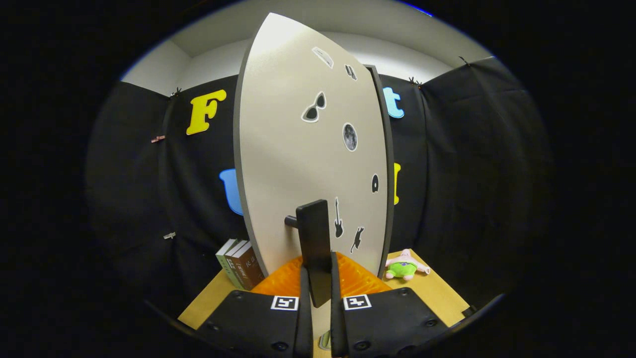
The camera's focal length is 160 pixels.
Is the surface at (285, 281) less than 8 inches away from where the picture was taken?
yes
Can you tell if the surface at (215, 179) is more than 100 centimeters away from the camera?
no
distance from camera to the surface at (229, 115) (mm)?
~621 millimeters
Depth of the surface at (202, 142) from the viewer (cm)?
~61.2 centimeters
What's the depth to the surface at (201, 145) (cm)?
~61.4 centimeters
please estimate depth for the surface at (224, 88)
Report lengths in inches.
~23.0 inches
